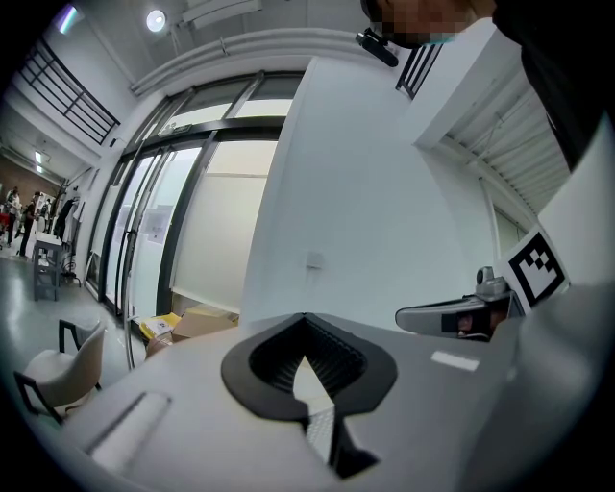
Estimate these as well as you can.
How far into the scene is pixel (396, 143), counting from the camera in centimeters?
~99.6 cm
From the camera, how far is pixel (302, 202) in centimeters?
~85.8 cm
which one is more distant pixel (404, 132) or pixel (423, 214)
pixel (404, 132)
